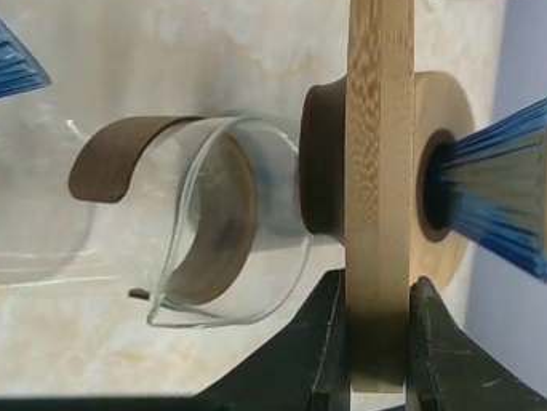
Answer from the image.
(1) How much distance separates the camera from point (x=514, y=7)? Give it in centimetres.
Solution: about 87.2 centimetres
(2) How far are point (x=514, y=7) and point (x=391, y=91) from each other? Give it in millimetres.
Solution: about 873 millimetres
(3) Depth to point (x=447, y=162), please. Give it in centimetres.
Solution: about 31.9 centimetres
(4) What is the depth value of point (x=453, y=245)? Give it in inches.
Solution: about 13.5 inches
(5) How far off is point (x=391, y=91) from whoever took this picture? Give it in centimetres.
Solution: about 11.0 centimetres
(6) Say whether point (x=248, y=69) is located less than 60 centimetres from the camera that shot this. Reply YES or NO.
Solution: YES
